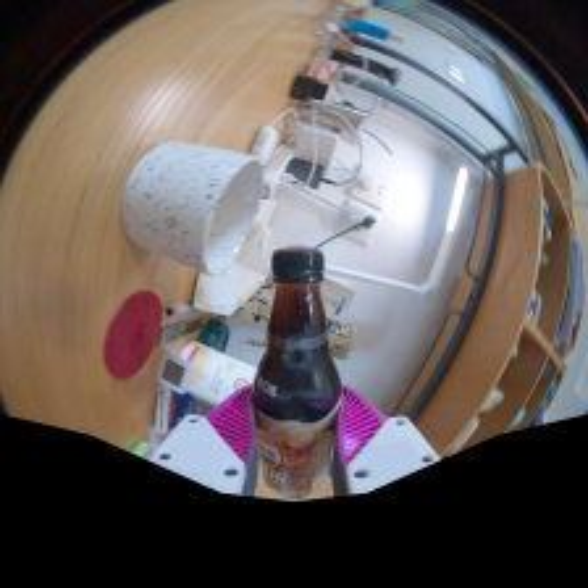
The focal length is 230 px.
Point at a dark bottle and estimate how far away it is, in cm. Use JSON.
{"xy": [297, 387], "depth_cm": 9.7}
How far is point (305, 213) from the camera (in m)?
0.486
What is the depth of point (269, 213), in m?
0.440
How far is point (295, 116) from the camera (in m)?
0.309
